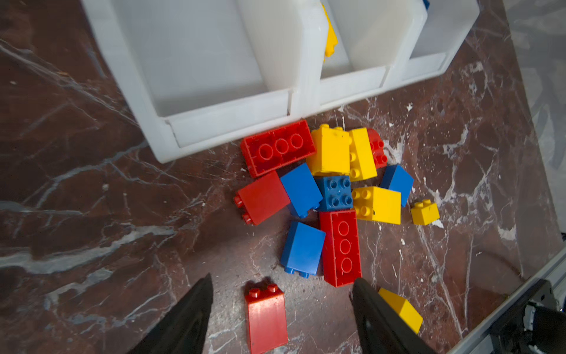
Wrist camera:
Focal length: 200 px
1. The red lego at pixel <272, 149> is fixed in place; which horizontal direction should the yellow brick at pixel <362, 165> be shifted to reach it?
left
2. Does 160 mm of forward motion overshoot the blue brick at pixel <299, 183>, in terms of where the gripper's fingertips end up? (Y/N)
Y
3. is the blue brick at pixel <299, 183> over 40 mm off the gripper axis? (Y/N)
N
